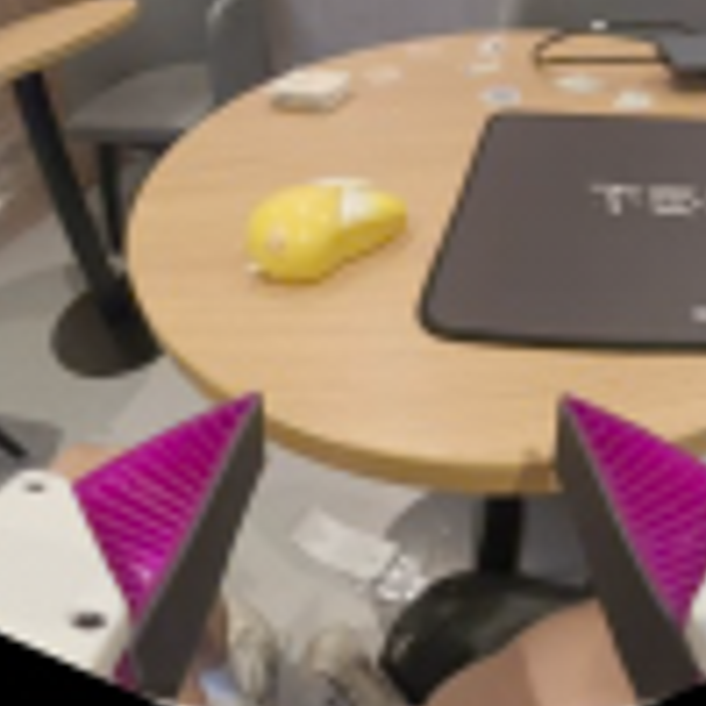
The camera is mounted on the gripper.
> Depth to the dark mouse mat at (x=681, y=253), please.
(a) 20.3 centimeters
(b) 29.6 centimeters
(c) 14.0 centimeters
b
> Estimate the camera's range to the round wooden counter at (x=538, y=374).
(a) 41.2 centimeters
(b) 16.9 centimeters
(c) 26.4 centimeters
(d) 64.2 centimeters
c
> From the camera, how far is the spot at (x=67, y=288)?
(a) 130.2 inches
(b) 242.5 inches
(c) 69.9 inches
c
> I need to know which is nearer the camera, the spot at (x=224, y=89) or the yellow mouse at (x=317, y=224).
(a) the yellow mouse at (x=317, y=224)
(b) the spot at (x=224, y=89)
a
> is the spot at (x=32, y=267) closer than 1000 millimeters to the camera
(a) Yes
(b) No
b
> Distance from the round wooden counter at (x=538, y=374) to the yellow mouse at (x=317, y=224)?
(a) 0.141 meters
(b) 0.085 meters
a
